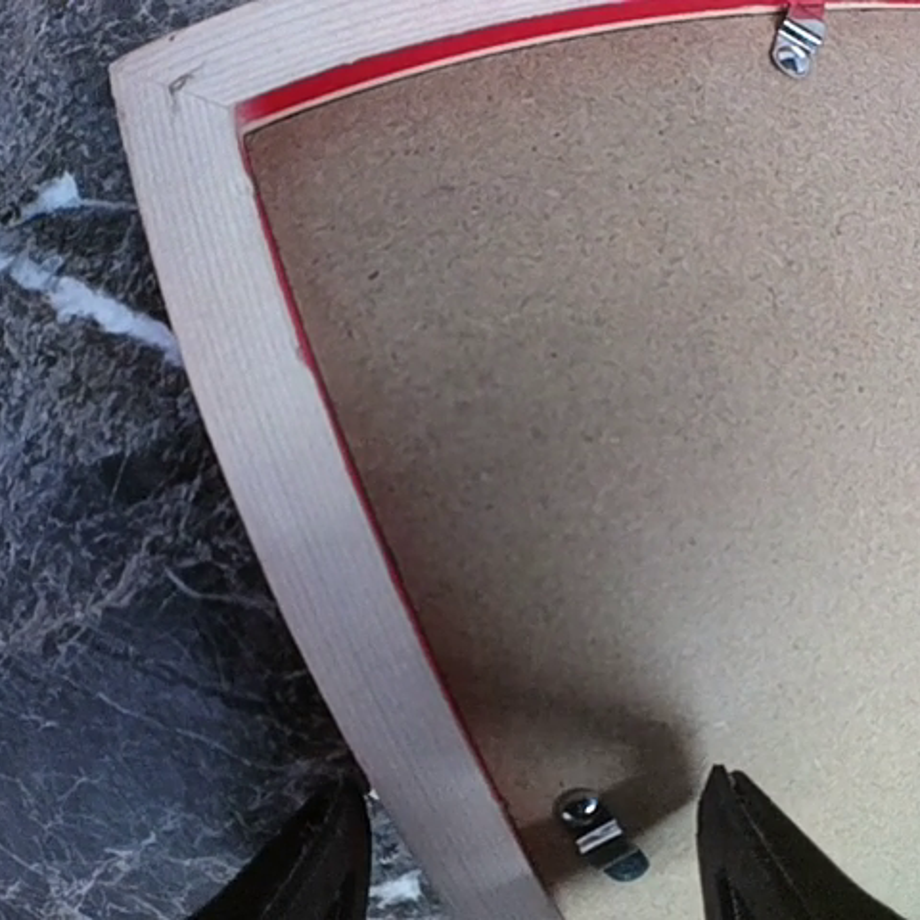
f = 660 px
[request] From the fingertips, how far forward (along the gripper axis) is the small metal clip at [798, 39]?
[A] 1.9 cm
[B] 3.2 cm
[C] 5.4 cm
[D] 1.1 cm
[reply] [C]
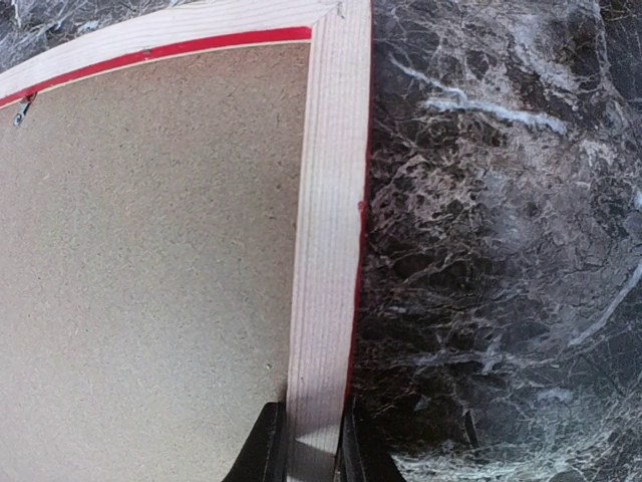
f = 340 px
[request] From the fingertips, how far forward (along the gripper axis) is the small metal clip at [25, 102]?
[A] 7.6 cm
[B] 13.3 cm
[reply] [A]
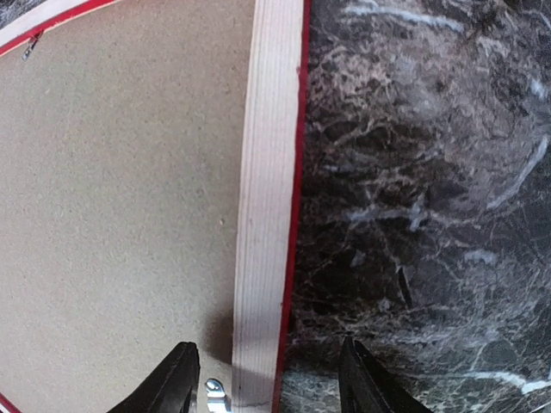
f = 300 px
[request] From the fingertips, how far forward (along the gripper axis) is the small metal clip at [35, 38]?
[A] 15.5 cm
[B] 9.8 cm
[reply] [B]
